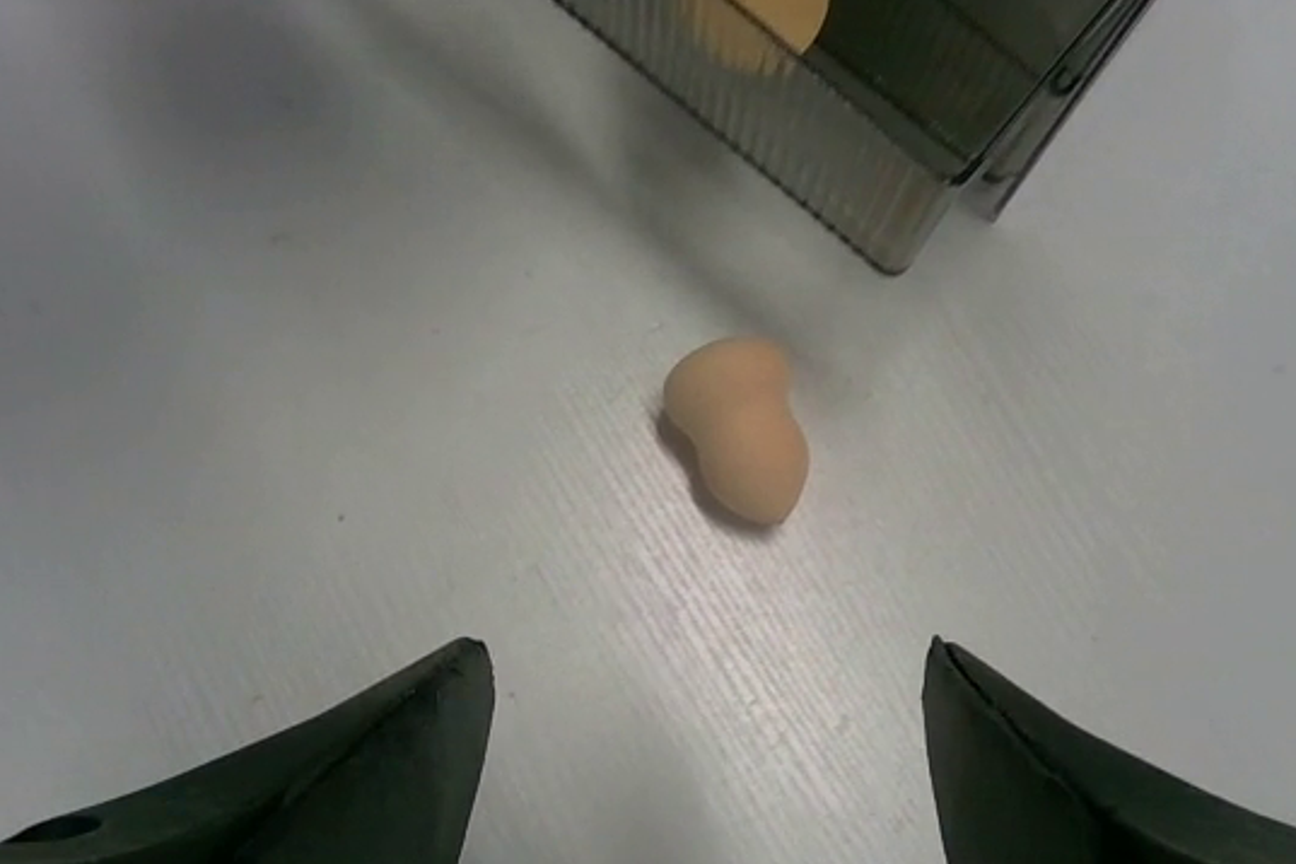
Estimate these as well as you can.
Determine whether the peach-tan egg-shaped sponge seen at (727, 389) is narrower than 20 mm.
nope

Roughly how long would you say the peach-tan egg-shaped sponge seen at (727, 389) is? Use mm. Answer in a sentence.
Along its longest axis, the peach-tan egg-shaped sponge seen at (727, 389) measures 56 mm.

